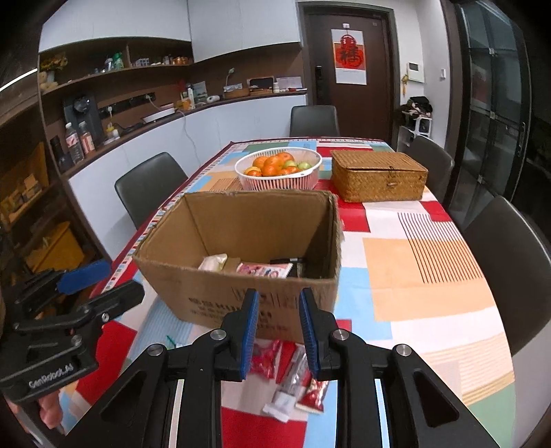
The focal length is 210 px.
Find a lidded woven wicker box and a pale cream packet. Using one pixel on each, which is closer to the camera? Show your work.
Lidded woven wicker box: pixel (378, 175), depth ≈ 45.8 cm
Pale cream packet: pixel (214, 262), depth ≈ 34.5 cm
Comparison: 34.5 < 45.8
Closer: pale cream packet
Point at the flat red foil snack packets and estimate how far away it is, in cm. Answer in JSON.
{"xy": [266, 357], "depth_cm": 23.0}
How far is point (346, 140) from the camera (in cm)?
98.3
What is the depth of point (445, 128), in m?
1.205
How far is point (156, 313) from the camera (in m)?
0.314
